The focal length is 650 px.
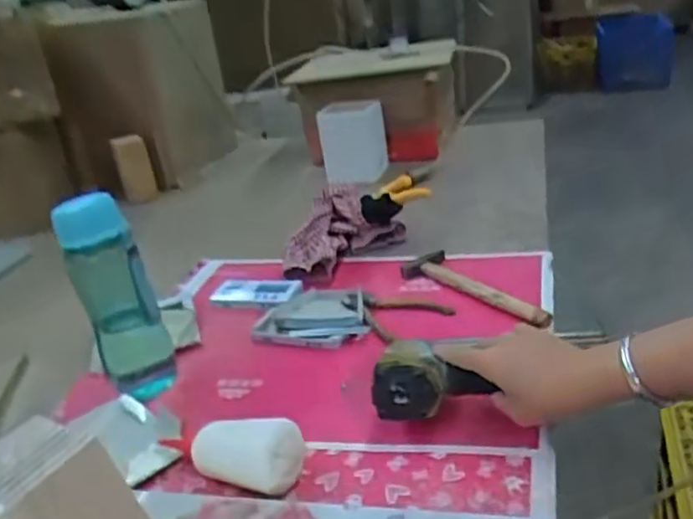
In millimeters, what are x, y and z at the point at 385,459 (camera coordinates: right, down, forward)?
(36, 185, 604)

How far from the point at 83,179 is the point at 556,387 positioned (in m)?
1.245

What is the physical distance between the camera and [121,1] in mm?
1510

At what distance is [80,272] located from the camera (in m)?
0.733

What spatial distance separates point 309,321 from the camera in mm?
855

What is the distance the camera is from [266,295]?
91.8 cm

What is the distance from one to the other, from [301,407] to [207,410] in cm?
10.1

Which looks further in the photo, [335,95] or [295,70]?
[295,70]

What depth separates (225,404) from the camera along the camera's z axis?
0.752m

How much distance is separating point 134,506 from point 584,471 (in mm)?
852

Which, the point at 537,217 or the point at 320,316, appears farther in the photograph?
the point at 537,217

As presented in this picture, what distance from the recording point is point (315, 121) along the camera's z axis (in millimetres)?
1352

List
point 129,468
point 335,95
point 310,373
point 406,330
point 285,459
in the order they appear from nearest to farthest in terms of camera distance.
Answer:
1. point 285,459
2. point 129,468
3. point 310,373
4. point 406,330
5. point 335,95

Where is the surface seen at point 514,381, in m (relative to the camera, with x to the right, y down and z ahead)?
(0.145, 0.105, 0.555)

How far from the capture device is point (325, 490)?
58.9 centimetres

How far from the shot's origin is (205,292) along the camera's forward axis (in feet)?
3.178

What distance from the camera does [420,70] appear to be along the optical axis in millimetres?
1321

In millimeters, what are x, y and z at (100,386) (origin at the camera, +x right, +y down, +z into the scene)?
(-303, 157, 828)

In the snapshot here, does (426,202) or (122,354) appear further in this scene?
(426,202)

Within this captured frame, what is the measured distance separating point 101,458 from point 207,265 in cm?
58.1

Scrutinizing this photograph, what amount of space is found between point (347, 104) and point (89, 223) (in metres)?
0.708

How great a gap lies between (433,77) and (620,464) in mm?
811

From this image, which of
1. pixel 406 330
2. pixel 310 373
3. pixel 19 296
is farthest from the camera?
pixel 19 296
